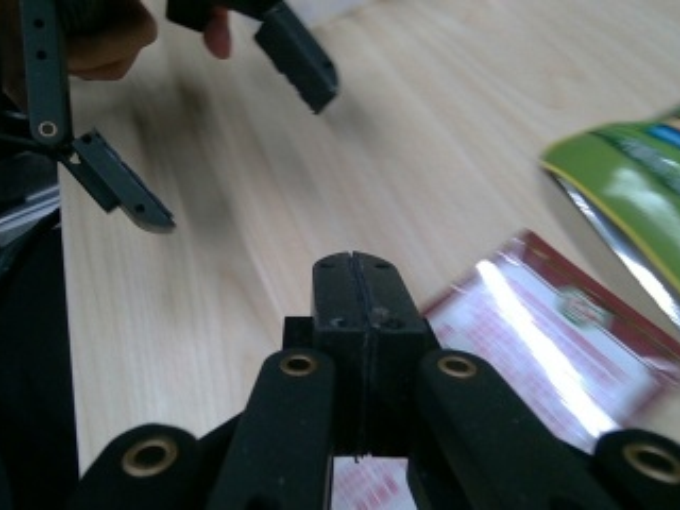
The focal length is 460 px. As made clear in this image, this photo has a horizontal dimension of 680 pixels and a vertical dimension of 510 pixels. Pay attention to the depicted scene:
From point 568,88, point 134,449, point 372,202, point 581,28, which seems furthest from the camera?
point 581,28

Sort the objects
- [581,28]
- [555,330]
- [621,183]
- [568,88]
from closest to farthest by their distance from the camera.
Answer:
[555,330], [621,183], [568,88], [581,28]

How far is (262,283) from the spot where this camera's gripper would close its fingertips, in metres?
0.081

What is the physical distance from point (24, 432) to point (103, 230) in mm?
115

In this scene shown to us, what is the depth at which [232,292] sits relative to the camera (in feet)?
0.610

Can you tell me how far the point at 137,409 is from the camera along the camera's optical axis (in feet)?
0.538

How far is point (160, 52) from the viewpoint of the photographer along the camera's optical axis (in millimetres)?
290

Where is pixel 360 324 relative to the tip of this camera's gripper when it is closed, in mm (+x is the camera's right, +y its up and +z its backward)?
(3, -5, 38)

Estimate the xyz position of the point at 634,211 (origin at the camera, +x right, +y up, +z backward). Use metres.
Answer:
(0.100, 0.015, -0.165)

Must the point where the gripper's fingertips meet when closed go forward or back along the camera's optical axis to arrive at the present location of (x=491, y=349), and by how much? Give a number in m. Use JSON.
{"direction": "forward", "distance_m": 0.024}

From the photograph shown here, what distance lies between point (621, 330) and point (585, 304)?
0.011 meters

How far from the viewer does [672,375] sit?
13.0 cm

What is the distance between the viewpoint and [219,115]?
248 millimetres

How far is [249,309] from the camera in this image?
0.181 metres

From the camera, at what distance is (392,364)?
7.4 cm

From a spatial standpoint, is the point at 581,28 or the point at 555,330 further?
the point at 581,28

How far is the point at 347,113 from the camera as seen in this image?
234 millimetres

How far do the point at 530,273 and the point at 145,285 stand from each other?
0.150 meters

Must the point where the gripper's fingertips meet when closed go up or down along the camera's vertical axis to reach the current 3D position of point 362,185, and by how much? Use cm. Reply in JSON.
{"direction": "up", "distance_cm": 3.7}

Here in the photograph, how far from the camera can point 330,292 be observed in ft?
0.275

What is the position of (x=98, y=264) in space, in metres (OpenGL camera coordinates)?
(-0.110, -0.004, -0.203)

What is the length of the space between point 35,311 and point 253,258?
0.511 feet

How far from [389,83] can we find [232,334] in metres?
0.152

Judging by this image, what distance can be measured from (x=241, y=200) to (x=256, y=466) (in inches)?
6.85

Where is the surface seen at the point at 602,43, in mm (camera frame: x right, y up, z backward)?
(129, 104, -237)

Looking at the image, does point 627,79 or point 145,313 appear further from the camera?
point 627,79

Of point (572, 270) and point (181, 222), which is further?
point (181, 222)
